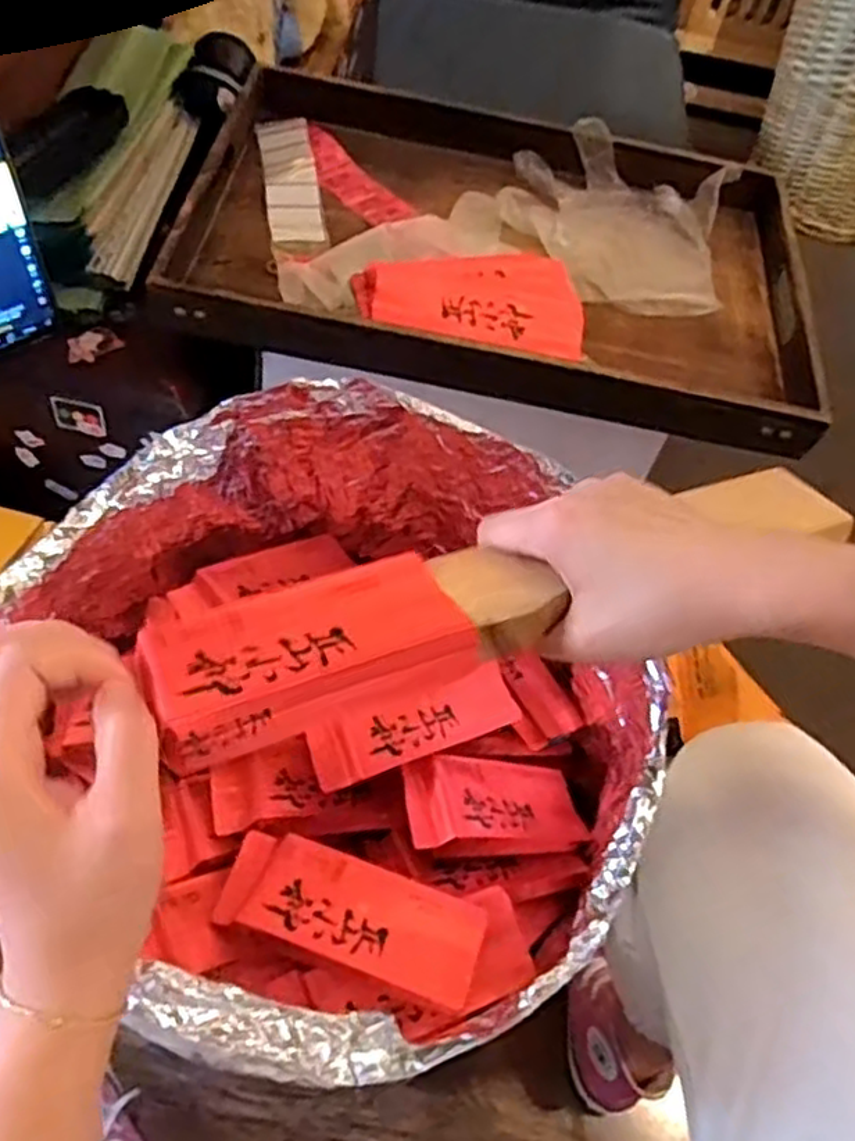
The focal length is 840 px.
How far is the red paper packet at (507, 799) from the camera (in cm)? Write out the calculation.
Edges: (406, 819), (583, 820)
Real span ~ 10.9 cm
Apparent span = sqrt((583 - 406)**2 + (820 - 819)**2) = 177 px
Depth = focal length * real span / apparent span = 840 * 10.9 / 177 = 51.7 cm
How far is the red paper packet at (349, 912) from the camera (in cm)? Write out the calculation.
Edges: (230, 869), (476, 964)
Real span ~ 13.8 cm
Apparent span = sqrt((476 - 230)**2 + (964 - 869)**2) = 264 px
Depth = focal length * real span / apparent span = 840 * 13.8 / 264 = 43.9 cm
